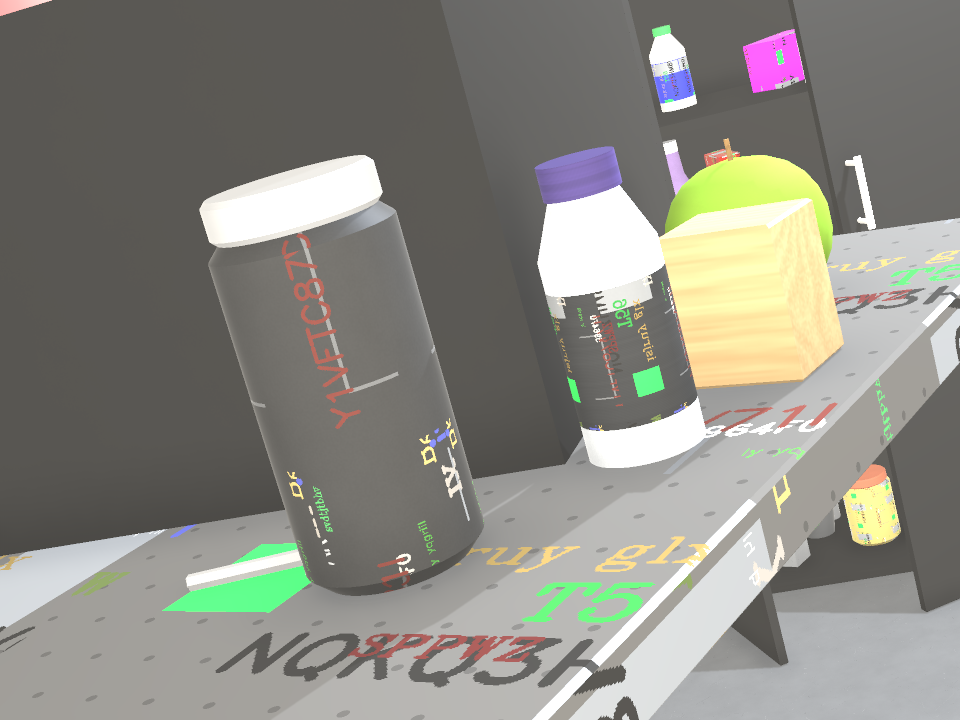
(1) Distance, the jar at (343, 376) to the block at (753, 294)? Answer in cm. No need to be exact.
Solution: Approx. 20 centimetres
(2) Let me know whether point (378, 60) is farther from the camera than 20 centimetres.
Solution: Yep
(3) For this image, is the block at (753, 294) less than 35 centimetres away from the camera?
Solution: Nope
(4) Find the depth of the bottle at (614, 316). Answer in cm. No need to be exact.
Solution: Approx. 57 centimetres
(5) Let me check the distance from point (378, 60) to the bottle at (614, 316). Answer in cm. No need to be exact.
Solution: Approx. 13 centimetres
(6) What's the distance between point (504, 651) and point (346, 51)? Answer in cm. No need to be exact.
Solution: Approx. 24 centimetres
